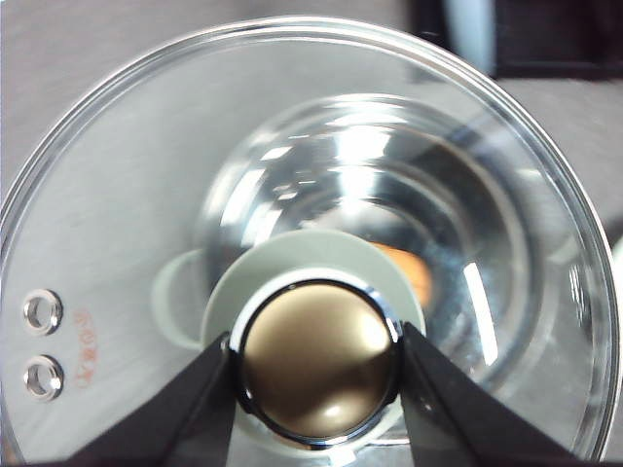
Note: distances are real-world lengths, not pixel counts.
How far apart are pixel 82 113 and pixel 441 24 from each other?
35.7 centimetres

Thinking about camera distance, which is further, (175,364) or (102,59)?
(102,59)

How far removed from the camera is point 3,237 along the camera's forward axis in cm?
16.2

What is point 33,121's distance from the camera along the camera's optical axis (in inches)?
19.84

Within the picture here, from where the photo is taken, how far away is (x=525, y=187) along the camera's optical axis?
0.618 feet

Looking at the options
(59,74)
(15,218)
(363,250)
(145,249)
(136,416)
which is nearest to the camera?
(136,416)

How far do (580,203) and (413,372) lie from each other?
0.383ft

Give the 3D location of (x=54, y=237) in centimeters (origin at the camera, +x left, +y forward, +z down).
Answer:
(28.6, 47.0, 0.5)

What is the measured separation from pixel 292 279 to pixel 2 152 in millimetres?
531

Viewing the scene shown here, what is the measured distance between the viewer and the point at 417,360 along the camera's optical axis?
0.104 m

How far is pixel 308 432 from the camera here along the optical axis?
0.108m

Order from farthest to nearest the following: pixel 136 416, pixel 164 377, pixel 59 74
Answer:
pixel 59 74
pixel 164 377
pixel 136 416

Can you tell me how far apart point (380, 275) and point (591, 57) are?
480 millimetres

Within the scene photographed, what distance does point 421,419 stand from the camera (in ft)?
0.329

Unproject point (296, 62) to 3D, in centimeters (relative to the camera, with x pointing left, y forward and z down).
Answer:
(3.1, 49.8, -19.1)

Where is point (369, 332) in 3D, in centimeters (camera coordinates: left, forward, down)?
(-1.1, 11.1, 2.5)

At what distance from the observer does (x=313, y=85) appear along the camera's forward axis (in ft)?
1.604

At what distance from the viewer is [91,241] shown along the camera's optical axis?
1.536 ft

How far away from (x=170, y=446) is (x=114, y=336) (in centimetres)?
41.9

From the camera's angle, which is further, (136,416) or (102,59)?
(102,59)

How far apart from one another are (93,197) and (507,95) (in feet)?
1.455

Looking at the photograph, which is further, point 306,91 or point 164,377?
point 306,91

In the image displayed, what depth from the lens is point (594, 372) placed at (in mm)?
173
